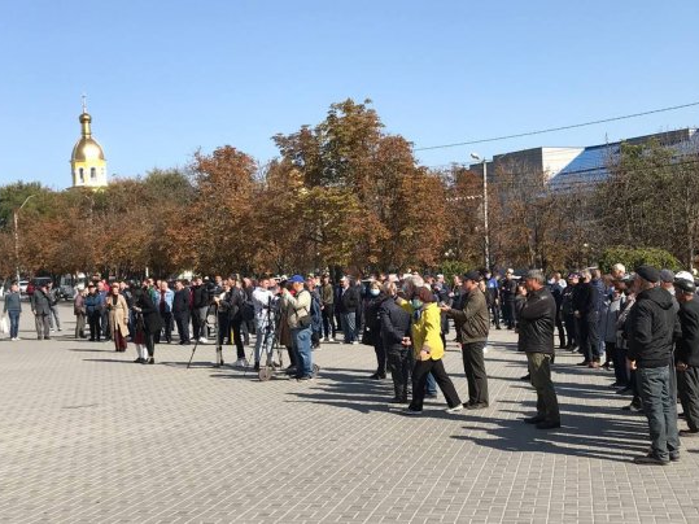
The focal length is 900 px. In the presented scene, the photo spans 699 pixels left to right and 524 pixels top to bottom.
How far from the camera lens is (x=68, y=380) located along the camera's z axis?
16.1 metres

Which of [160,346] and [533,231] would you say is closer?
[160,346]

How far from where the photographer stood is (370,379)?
15.2 metres

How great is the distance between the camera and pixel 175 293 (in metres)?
23.9

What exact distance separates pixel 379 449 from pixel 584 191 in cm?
4141

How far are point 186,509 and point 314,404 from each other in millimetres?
5599

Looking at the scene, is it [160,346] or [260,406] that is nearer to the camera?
[260,406]

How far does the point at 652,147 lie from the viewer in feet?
149

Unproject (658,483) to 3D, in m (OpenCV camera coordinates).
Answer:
(2.56, 1.83, 7.53)

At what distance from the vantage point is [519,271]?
161ft

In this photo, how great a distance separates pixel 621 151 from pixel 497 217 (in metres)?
7.20

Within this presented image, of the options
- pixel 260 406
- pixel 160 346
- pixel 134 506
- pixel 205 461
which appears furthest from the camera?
pixel 160 346

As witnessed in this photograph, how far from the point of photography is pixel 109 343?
25.2 metres

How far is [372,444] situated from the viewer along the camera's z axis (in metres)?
9.59

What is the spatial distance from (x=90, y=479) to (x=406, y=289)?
591cm

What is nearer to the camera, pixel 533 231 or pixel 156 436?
pixel 156 436

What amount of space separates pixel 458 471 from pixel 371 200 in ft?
80.2

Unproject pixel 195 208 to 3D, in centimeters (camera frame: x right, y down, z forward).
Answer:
(-790, -275, 4593)

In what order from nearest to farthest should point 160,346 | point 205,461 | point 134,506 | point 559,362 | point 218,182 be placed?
point 134,506 → point 205,461 → point 559,362 → point 160,346 → point 218,182

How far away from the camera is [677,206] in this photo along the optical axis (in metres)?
43.3

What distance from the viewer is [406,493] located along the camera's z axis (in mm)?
7383

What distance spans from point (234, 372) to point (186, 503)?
9533 mm

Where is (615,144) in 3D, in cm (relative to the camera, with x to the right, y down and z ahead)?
(1770, -782, 6044)
